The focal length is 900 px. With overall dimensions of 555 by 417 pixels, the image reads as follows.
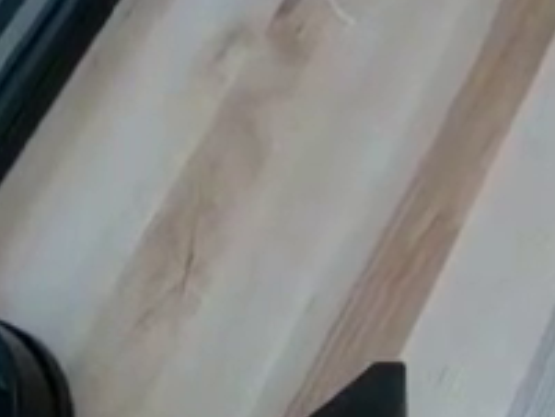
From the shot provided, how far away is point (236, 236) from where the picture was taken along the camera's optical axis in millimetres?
359

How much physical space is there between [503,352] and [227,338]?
0.106 m

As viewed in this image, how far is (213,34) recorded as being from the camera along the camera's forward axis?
422mm

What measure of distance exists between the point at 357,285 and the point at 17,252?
0.540 ft

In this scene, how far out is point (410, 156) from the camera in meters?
0.339

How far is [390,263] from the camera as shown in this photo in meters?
0.320

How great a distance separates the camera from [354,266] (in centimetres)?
32.7

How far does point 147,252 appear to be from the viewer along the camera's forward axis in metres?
0.377

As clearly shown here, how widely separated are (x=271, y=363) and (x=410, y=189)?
0.081 metres

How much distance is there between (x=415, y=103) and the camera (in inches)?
13.79

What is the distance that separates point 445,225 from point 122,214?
0.145 m

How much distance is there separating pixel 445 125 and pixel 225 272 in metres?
0.102

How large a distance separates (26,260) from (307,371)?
151 mm

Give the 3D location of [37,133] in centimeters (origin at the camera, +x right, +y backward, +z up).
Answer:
(-10.9, -44.4, 3.4)

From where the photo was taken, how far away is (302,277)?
0.336 m

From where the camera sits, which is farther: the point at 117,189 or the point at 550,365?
the point at 117,189

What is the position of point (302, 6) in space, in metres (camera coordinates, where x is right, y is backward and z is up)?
(0.012, -0.404, 0.089)

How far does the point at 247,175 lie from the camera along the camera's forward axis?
372 millimetres

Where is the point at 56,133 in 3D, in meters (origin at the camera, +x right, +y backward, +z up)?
(-0.099, -0.438, 0.034)
